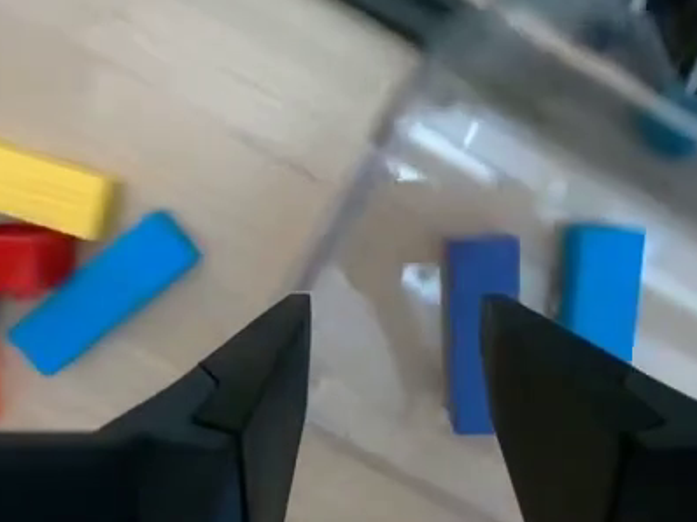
Q1. Tell me the width of the blue brick at (149,256) in the real world. In cm, please.
A1. Roughly 2.5 centimetres.

Q2. Give me a length estimate for the blue brick at (149,256). In cm, please.
A2. Roughly 7.8 centimetres.

